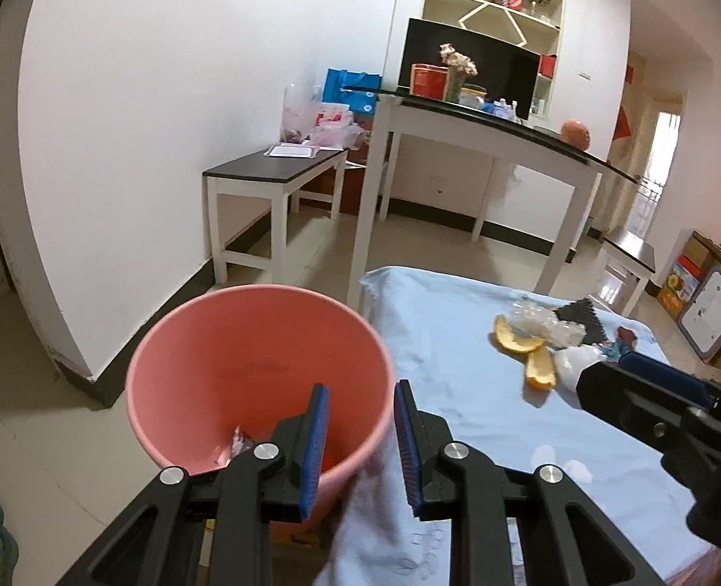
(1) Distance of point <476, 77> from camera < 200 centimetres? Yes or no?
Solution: yes
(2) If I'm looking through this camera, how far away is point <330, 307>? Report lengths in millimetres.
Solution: 318 millimetres
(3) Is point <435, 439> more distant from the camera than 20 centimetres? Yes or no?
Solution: no
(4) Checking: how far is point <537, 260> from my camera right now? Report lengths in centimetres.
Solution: 189.8 centimetres
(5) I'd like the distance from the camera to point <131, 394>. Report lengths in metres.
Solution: 0.186 metres
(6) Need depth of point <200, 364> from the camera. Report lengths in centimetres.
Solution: 30.9 centimetres
